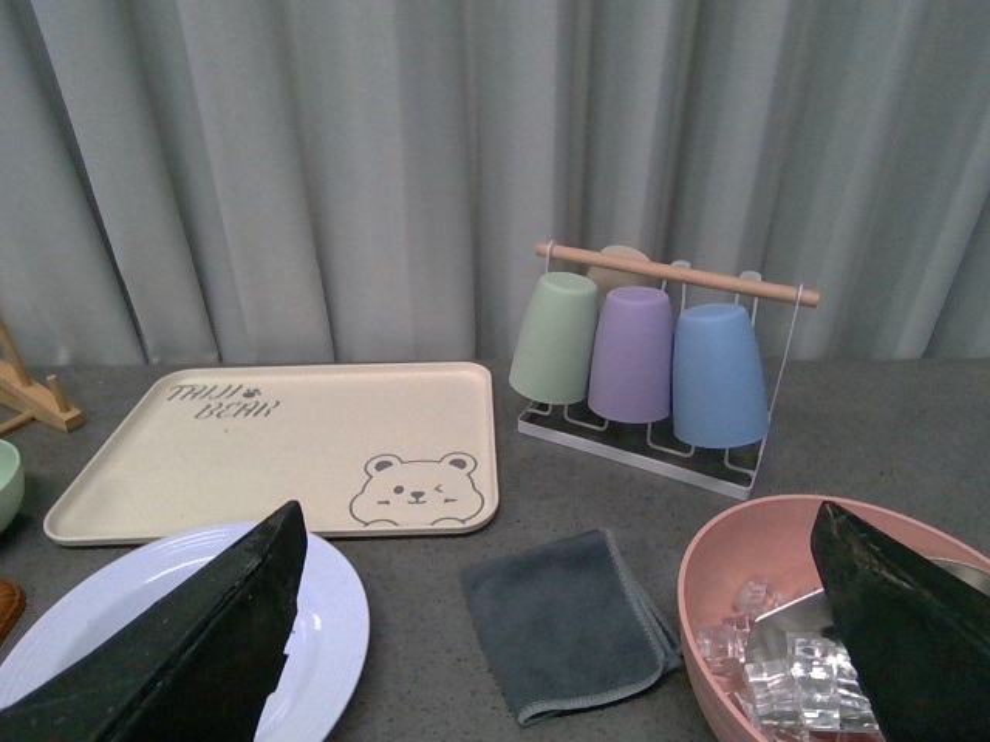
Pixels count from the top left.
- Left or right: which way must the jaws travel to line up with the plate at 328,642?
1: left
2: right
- 1
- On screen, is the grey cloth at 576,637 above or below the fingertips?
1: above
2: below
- 2
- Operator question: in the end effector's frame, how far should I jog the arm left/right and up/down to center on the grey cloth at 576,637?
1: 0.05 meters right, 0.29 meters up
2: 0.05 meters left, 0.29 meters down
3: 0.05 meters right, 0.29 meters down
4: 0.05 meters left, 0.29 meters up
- 3
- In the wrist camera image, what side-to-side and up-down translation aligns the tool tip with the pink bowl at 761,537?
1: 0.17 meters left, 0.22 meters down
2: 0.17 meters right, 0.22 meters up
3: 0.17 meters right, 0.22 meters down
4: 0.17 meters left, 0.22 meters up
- 3
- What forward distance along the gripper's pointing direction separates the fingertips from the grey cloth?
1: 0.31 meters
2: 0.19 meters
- 2
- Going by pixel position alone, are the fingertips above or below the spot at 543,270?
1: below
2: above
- 1
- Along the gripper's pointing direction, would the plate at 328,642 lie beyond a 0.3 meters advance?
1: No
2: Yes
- 1
